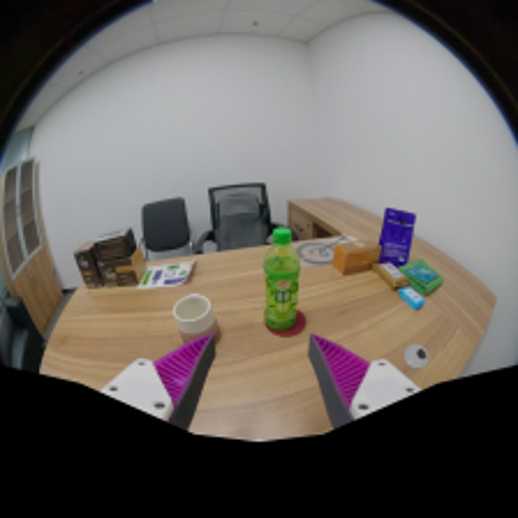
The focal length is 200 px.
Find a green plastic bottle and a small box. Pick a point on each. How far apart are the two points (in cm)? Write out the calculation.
Green plastic bottle: at (280, 264), depth ≈ 32.3 cm
Small box: at (352, 255), depth ≈ 52.1 cm
Difference across the image ≈ 22.4 cm
Depth difference = 52.1 - 32.3 = 19.8 cm
Total distance = sqrt(difference across the image^2 + depth difference^2) = sqrt(22.4^2 + 19.8^2) = 29.9 cm
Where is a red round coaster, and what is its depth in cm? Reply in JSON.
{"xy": [299, 327], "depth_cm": 39.4}
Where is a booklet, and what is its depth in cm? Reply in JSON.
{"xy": [174, 274], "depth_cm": 59.2}
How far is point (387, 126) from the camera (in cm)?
74.8
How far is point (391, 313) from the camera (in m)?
0.39
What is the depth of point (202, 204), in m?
1.58
